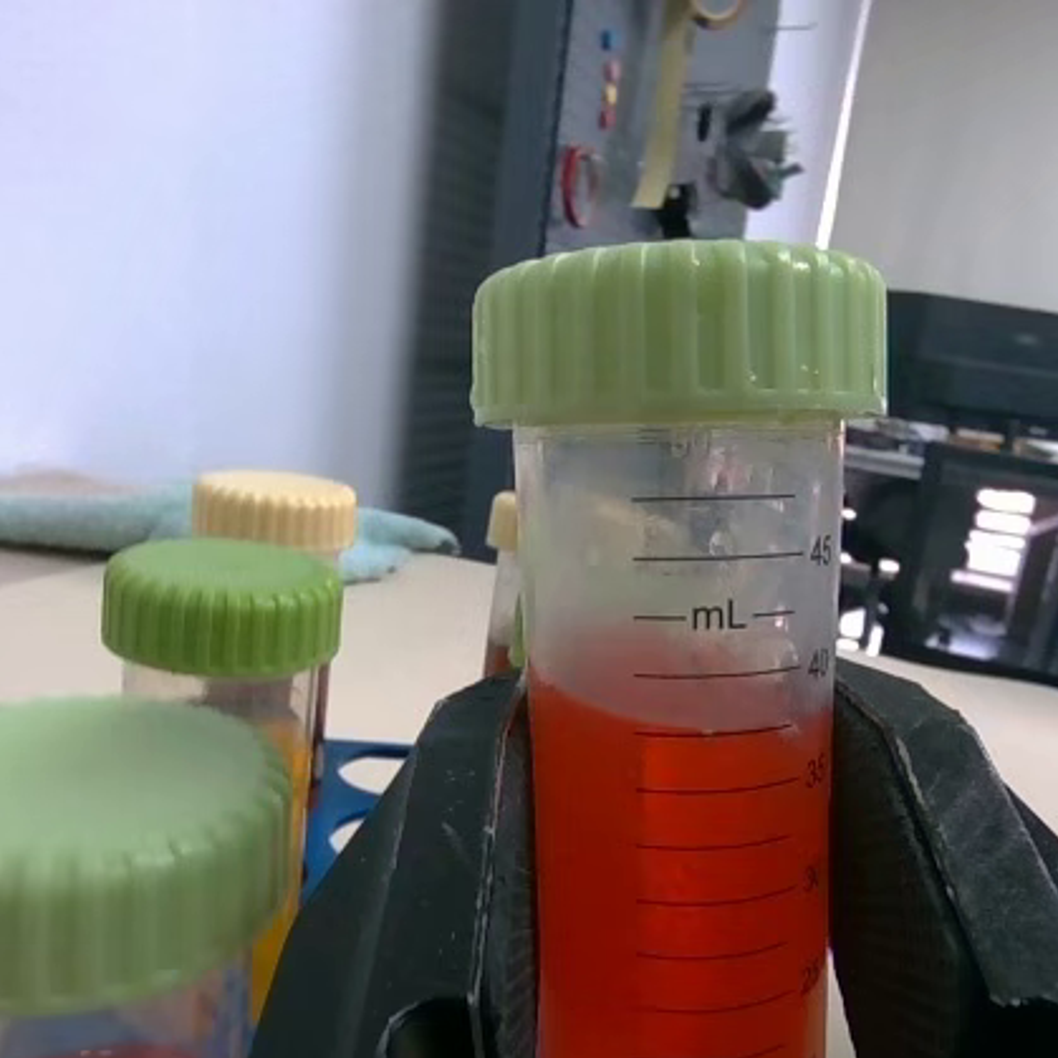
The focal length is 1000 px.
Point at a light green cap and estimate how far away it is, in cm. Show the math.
Location: (208, 607)
Edges: (105, 601), (340, 614)
Size in pixels = sqrt((340 - 105)^2 + (614 - 601)^2) = 235 px
Actual size ≈ 3.5 cm
Distance = focal length * actual size / size in pixels = 1000 * 3.5 / 235 = 14.9 cm
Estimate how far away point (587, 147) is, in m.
1.153
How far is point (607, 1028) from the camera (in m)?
0.084
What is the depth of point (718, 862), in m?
0.079
